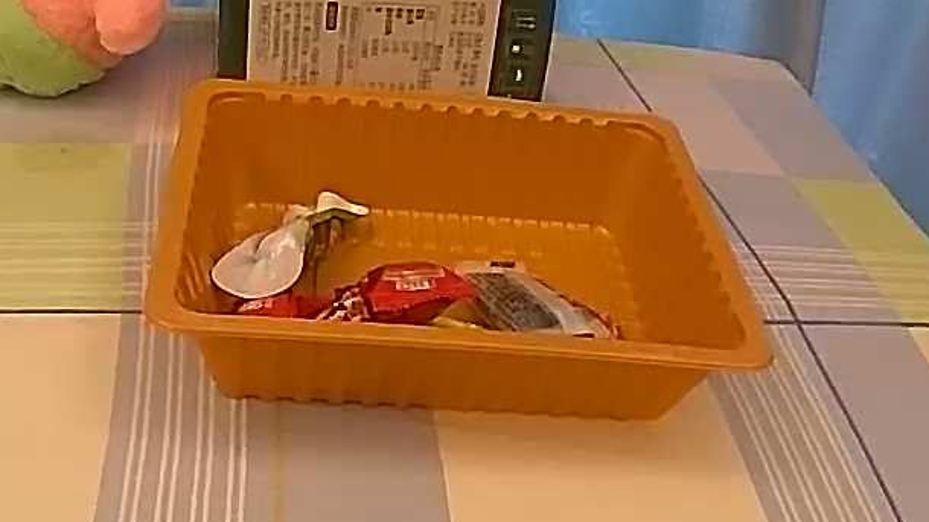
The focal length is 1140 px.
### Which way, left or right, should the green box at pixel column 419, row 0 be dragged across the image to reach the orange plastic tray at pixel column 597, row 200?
right

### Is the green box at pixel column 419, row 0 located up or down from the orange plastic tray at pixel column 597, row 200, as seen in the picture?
up

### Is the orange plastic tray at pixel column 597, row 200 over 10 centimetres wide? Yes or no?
yes

